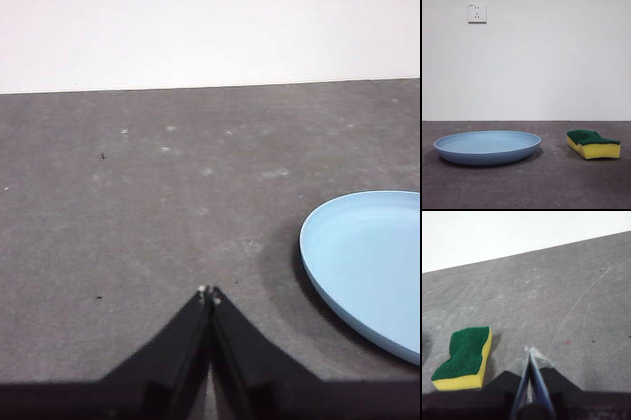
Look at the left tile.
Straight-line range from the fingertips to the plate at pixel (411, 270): 0.247 m.
